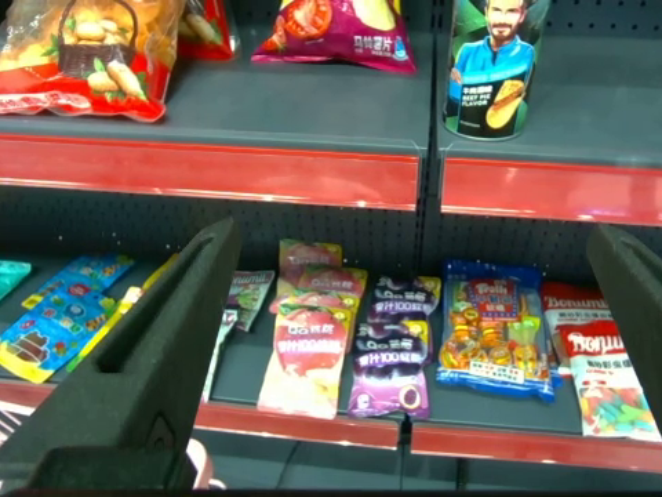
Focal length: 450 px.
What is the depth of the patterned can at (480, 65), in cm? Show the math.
True span ≈ 6.0 cm
Edges: (450, 63), (534, 71)
Span in pixels = √((534 − 450)² + (71 − 63)²) = 84 px
Depth = focal length × true span / span in pixels = 450 × 6.0 / 84 = 32.1 cm
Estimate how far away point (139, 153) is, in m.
0.353
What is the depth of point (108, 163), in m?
0.359
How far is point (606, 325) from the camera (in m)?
0.675
